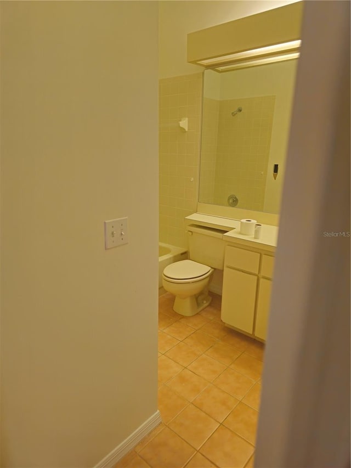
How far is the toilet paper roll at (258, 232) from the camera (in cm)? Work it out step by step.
Edges: (259, 223), (256, 239)
Physical size ≈ 11.0 cm
Size in pixels = √((259 - 256)² + (239 - 223)²) = 16 px
Focal length ≈ 290 px
Depth = focal length × physical size / size in pixels = 290 × 11.0 / 16 = 199.4 cm
